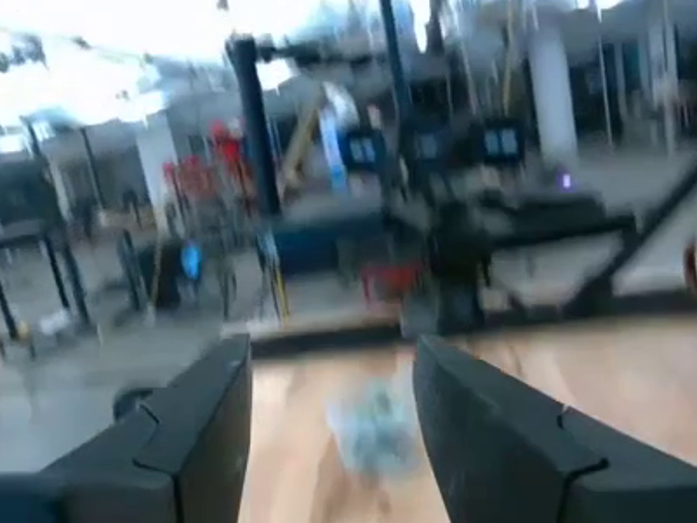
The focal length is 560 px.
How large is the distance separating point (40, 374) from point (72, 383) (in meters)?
0.308

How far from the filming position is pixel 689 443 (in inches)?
16.99

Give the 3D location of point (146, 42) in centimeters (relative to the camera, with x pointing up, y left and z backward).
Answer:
(153.8, 141.7, -379.7)

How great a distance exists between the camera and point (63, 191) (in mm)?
3891

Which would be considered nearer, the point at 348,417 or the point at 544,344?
the point at 348,417

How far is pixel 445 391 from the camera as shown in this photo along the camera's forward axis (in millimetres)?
91

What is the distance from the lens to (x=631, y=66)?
13.280ft

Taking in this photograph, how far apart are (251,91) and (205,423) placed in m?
1.192

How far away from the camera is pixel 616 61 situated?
403.9cm

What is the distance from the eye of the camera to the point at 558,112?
4.162 meters

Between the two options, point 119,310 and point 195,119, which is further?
point 195,119

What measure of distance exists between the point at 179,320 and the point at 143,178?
50.29 inches

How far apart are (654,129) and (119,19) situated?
380.5 cm

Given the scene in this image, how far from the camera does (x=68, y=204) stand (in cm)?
392.9

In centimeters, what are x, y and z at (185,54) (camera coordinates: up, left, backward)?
(145.9, 115.6, -385.1)

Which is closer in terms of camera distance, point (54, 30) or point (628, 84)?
point (54, 30)

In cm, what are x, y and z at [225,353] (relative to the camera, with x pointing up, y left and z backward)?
(-1.6, 2.1, -9.5)

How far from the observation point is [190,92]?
3.955 meters

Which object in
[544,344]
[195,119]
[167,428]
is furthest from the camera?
[195,119]

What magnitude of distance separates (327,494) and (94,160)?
13.141 ft

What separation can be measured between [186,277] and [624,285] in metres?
3.292

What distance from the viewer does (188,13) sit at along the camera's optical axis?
3.743 m

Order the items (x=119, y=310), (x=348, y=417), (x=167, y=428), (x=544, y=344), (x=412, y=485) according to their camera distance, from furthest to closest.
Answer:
(x=119, y=310)
(x=544, y=344)
(x=348, y=417)
(x=412, y=485)
(x=167, y=428)
